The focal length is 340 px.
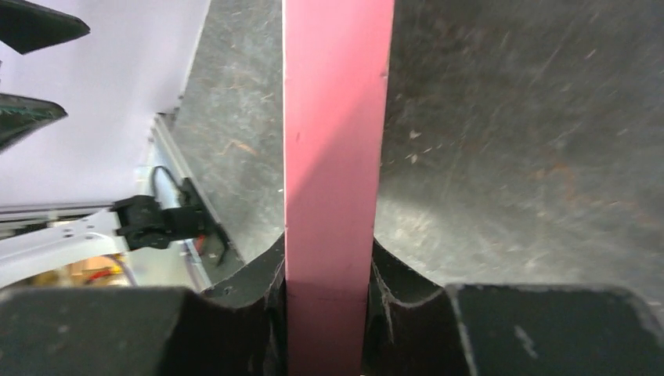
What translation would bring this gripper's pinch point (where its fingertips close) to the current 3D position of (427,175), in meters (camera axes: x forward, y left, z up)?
(0.195, -0.100, 0.030)

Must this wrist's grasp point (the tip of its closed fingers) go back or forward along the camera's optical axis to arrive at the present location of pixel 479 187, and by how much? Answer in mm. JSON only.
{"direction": "forward", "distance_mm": 163}

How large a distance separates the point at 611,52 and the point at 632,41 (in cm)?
1.2

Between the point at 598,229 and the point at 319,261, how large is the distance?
0.268 meters

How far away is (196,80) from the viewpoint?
2.215ft

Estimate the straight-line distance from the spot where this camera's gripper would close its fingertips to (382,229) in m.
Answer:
0.247

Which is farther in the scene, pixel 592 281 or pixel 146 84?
pixel 146 84

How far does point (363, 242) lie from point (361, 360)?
3.6cm

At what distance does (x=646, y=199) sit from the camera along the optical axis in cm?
23.7

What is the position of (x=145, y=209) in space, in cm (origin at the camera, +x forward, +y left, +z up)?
(56.4, 31.0, -3.4)

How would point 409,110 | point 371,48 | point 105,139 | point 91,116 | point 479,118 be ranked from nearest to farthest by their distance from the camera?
point 371,48 < point 479,118 < point 409,110 < point 91,116 < point 105,139

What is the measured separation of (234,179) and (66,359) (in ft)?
1.906

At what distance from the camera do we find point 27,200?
2.454 ft

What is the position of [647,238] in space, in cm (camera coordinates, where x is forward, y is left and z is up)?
(23.7, -22.4, -3.5)

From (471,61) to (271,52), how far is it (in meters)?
0.312

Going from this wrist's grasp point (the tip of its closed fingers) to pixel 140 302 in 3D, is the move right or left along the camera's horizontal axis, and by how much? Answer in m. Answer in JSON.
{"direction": "left", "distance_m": 0.017}

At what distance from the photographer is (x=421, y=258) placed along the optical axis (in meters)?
0.355

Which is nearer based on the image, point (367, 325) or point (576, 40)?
point (367, 325)

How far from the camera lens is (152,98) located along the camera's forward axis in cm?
75.3

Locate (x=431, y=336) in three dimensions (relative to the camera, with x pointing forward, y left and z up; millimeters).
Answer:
(43, -13, -19)

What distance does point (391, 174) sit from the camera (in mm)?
370

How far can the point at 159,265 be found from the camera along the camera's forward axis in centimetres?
83.3

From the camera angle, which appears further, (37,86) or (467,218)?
(37,86)

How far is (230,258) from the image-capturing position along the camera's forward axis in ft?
1.986

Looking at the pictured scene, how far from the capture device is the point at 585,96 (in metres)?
0.255

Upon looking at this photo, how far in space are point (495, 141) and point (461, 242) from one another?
100mm

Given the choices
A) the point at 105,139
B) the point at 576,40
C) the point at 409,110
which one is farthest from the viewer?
the point at 105,139
